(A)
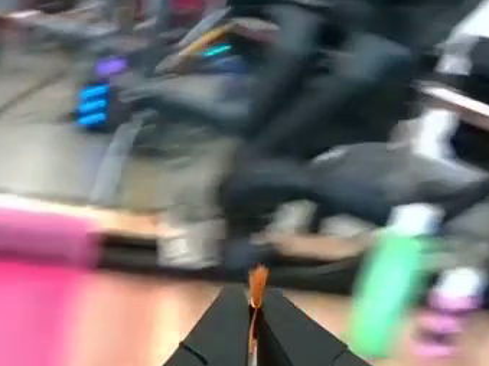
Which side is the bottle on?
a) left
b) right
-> b)
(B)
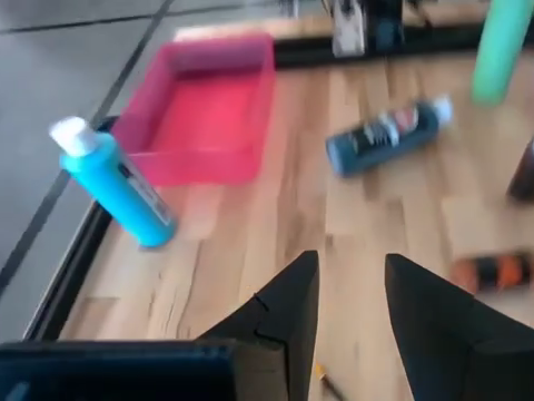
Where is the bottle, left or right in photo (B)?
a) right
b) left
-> b)
